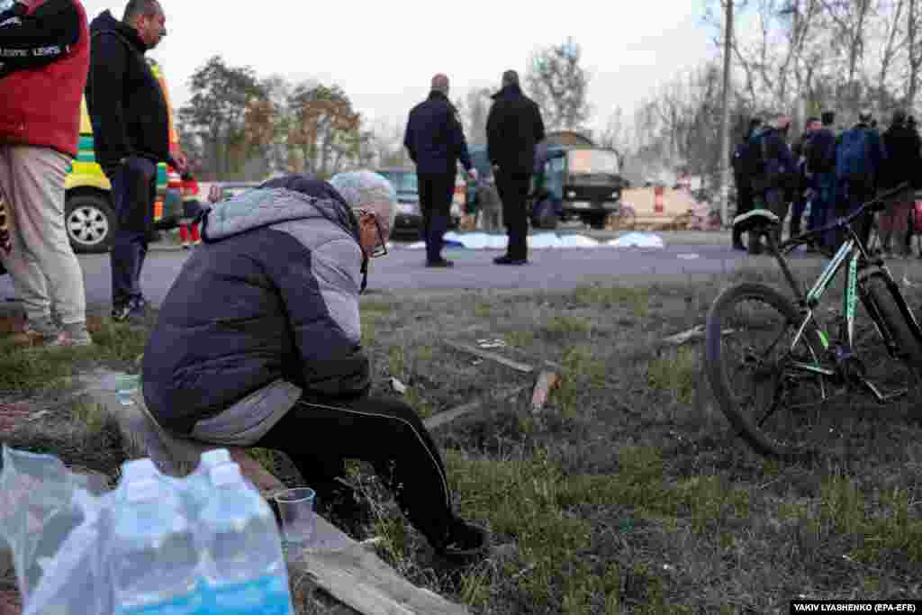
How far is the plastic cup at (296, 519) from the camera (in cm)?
253.3
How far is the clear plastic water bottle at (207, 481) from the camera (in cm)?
164.9
